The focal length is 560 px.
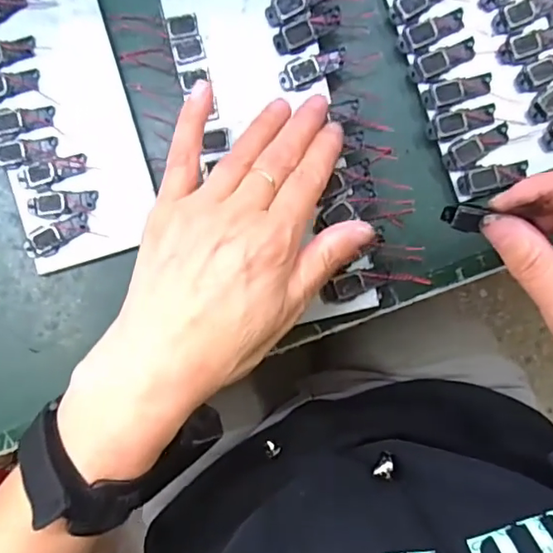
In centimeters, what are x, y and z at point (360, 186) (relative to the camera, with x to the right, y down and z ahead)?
(4.7, -5.0, 31.5)

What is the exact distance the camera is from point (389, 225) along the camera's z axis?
33.2cm

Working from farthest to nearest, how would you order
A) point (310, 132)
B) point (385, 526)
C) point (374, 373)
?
point (374, 373) > point (310, 132) > point (385, 526)

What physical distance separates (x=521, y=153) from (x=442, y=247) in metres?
0.069

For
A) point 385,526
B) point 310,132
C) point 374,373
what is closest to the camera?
point 385,526

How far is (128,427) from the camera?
0.813 ft

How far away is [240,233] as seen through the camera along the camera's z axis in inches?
10.06

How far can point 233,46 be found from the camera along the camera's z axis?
0.317 meters

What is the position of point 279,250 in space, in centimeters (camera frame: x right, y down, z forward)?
(0.1, -1.2, 25.7)

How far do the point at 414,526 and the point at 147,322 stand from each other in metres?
0.150

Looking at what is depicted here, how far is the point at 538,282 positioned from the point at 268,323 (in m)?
0.124

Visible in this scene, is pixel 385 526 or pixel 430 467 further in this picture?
pixel 430 467

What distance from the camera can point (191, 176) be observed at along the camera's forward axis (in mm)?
279

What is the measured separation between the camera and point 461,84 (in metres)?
0.318

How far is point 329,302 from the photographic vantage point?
0.319 m

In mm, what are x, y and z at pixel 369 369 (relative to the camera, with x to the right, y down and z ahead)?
(76, 76, 461)

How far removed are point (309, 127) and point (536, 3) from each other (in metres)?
0.152

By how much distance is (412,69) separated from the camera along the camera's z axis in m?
0.322

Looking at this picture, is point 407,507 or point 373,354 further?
point 373,354

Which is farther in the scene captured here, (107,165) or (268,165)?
(107,165)

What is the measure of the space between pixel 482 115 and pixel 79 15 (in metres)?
0.240

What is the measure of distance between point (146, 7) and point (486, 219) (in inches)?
9.04

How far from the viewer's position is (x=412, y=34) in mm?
319
